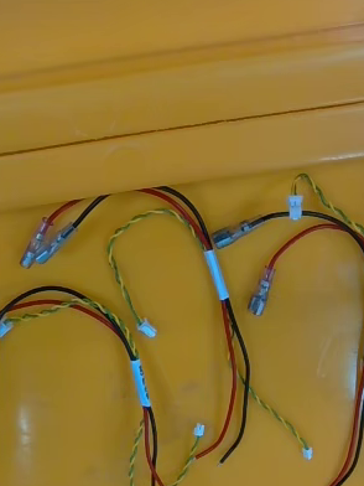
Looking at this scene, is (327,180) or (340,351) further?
(340,351)

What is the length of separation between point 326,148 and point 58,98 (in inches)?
2.89

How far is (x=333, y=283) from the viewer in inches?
8.87

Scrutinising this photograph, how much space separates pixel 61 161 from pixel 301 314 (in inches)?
5.58

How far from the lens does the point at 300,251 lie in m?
0.218

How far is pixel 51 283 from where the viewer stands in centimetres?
21.1

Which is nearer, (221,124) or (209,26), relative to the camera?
(221,124)

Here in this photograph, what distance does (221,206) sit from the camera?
207 mm

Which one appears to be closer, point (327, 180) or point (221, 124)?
point (221, 124)

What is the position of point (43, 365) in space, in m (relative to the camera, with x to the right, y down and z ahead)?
(-0.065, 0.058, 0.225)

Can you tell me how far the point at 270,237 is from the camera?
215 mm

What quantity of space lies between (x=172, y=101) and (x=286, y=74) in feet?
0.100

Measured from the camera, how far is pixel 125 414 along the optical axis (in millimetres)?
238

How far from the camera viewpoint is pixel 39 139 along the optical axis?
13.0 cm

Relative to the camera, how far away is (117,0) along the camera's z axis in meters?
0.178

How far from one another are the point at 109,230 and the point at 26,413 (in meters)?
0.104

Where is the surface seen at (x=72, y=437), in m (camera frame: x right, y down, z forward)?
(-0.056, 0.100, 0.240)
